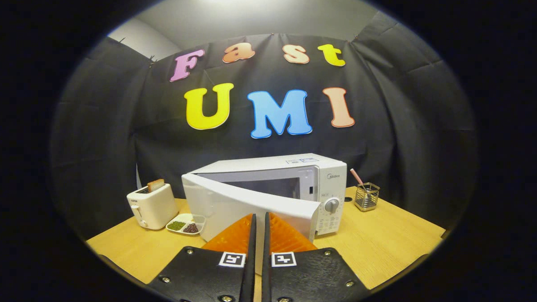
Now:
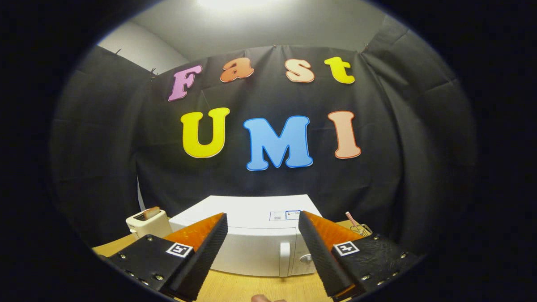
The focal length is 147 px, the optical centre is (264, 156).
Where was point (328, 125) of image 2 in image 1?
[323, 98]
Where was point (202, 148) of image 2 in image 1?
[207, 120]
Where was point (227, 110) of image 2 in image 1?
[231, 85]
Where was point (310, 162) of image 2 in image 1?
[309, 130]
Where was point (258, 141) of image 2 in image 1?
[262, 111]
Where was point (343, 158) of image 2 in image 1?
[339, 127]
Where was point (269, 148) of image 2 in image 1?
[272, 117]
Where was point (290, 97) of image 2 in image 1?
[288, 75]
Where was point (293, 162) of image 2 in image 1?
[294, 129]
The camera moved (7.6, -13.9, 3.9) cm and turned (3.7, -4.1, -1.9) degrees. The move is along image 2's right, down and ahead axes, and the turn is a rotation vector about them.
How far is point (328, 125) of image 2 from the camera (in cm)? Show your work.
Match in image 1: (323, 98)
Lens distortion: too large to triangulate
Estimated depth: about 70.5 cm
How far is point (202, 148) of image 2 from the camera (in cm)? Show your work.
Match in image 1: (207, 120)
Lens distortion: too large to triangulate
Estimated depth: about 74.9 cm
